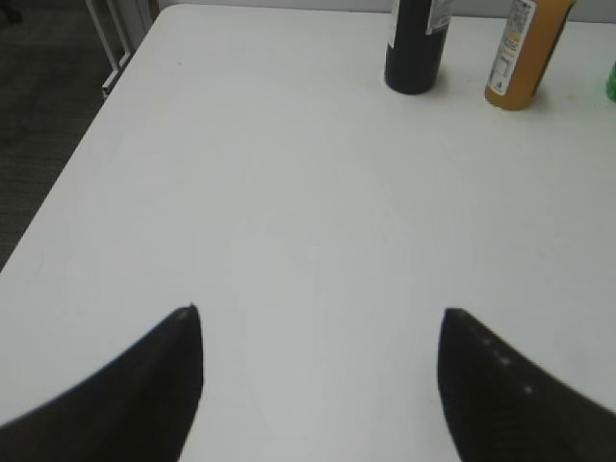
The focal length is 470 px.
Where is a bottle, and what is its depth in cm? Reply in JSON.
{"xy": [535, 23], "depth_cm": 44.1}
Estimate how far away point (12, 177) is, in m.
1.405
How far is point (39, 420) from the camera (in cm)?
7.2
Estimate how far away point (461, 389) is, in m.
0.103
